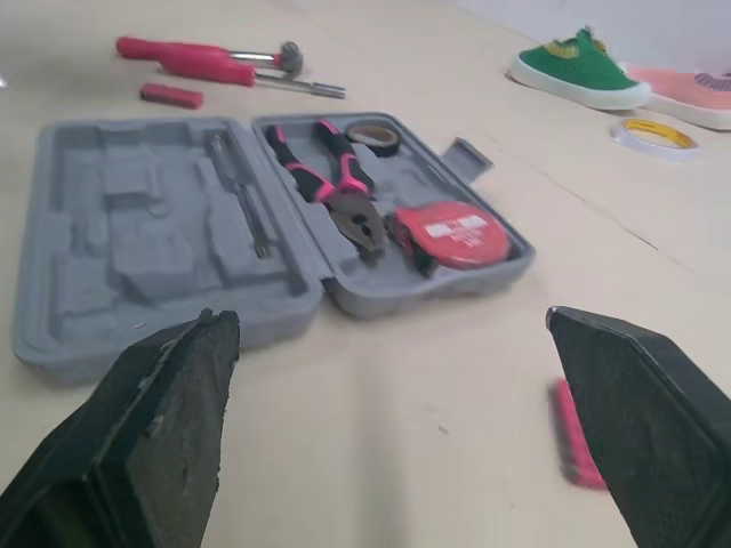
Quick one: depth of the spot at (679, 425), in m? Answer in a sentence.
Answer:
The spot at (679, 425) has a depth from the camera of 0.061 m.
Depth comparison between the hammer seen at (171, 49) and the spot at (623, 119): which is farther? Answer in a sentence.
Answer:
Measured from the camera, the farther of the hammer seen at (171, 49) and the spot at (623, 119) is the spot at (623, 119).
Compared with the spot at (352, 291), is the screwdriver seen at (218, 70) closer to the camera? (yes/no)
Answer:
No.
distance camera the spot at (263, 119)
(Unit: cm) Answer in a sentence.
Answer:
In camera coordinates, the spot at (263, 119) has a depth of 32.4 cm.
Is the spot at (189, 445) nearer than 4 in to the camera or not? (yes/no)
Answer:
Yes.
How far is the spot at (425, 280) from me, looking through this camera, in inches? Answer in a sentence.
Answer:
The spot at (425, 280) has a depth from the camera of 9.3 in.
